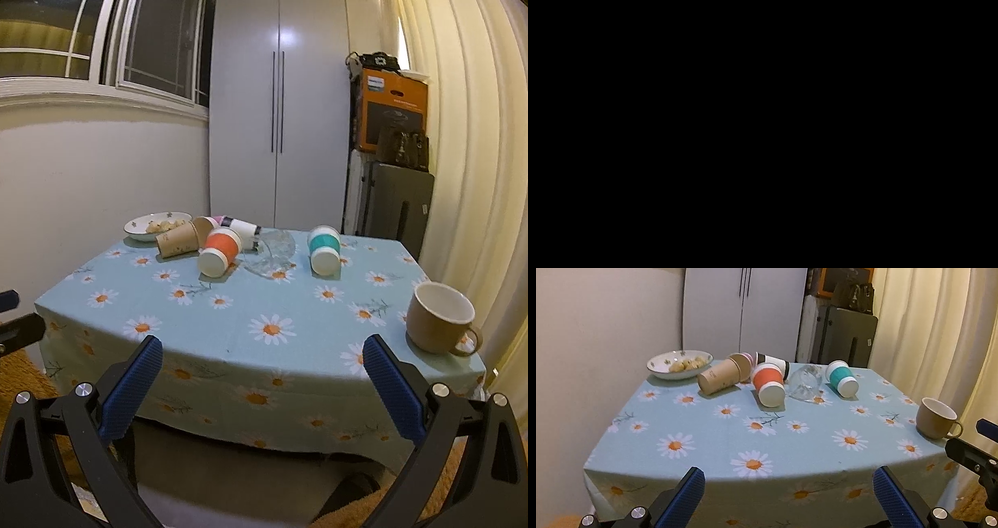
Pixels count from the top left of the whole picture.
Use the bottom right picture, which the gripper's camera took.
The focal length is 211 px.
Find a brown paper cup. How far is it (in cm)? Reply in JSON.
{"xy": [721, 378], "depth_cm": 45.7}
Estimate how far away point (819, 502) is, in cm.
33.5
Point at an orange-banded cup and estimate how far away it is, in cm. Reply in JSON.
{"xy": [769, 385], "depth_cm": 42.3}
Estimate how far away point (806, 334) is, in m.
1.716
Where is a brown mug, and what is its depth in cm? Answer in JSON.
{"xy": [934, 418], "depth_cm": 38.6}
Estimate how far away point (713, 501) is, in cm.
27.7
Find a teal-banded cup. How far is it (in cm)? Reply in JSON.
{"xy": [842, 378], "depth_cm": 53.1}
